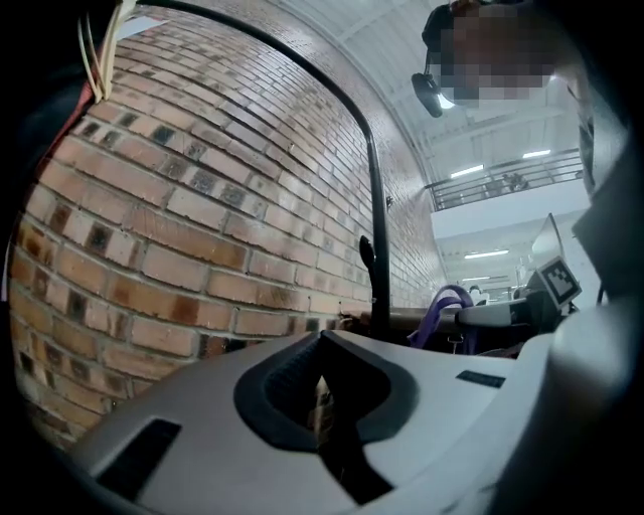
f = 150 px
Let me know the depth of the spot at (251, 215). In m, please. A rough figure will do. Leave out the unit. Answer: 0.31
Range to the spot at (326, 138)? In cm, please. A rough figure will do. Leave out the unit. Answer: 56
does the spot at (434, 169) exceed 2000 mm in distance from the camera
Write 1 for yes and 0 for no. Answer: 1
